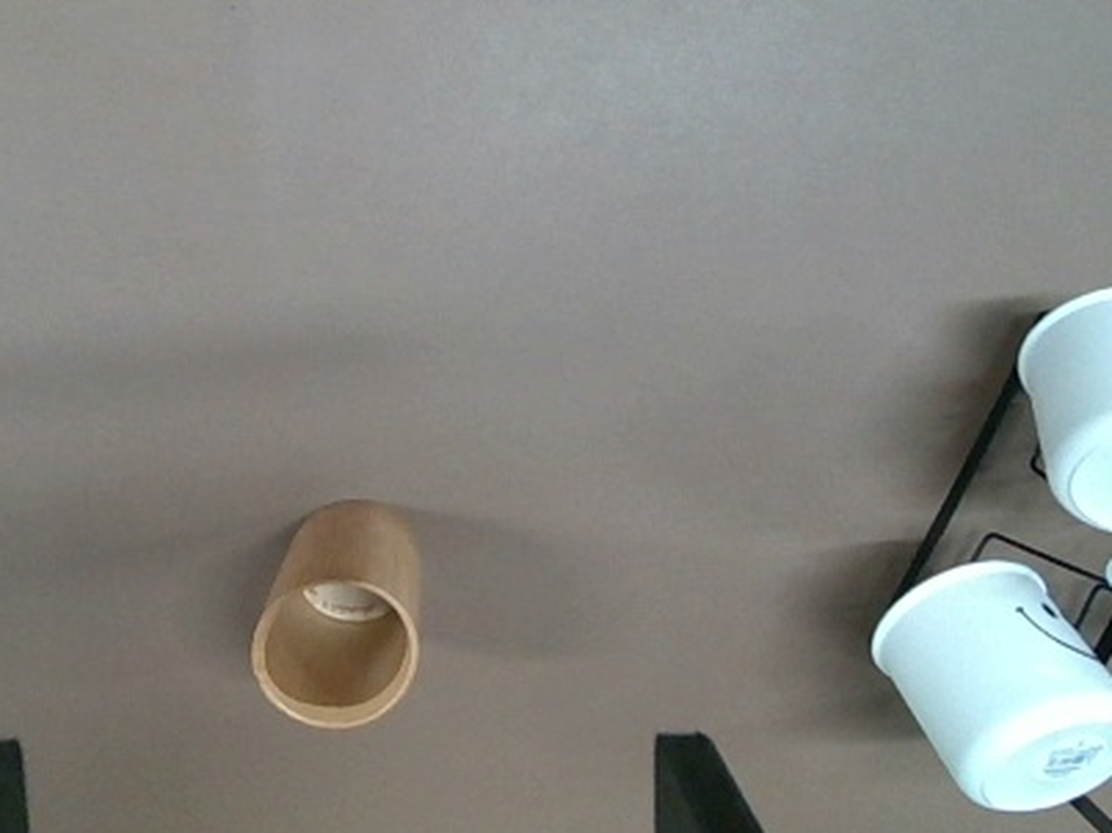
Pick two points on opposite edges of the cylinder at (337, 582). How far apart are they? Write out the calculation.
Physical size ≈ 12.7 cm
Opposite edges: (331, 727), (341, 504)
Size in the image = √((341 - 331)² + (727 - 504)²) = 223 px
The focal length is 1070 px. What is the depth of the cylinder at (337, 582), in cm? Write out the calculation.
Depth = focal length × physical size / size in the image = 1070 × 12.7 / 223 = 60.9 cm
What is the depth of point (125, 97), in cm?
60.3
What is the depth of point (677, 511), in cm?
63.6
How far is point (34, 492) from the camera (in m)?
0.645
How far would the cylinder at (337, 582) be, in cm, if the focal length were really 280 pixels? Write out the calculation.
Depth = focal length × physical size / size in the image = 280 × 12.7 / 223 = 15.9 cm
